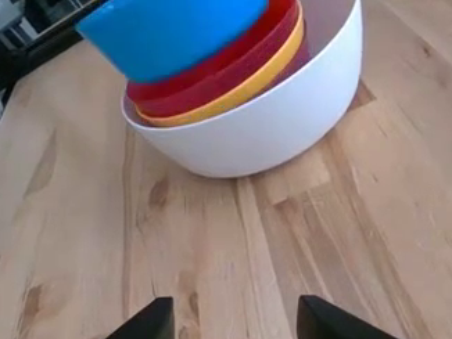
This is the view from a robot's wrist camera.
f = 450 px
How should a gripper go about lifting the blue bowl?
Pinch it gently by the rim and lift slowly so the bowls beneath it don't shift.
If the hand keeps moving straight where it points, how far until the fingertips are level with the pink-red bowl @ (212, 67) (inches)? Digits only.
6.4
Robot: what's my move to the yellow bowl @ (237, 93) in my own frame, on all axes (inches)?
0.5 to the right, 1.7 up, 6.1 forward
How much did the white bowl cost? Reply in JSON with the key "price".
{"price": "can't tell from the photo"}
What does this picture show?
A stack of colorful bowls sits tilted inside a white bowl on a wooden surface, with the dark tips of a gripper at the bottom edge.
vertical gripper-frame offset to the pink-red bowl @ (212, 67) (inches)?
2.2 up
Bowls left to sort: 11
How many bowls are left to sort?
11 bowls
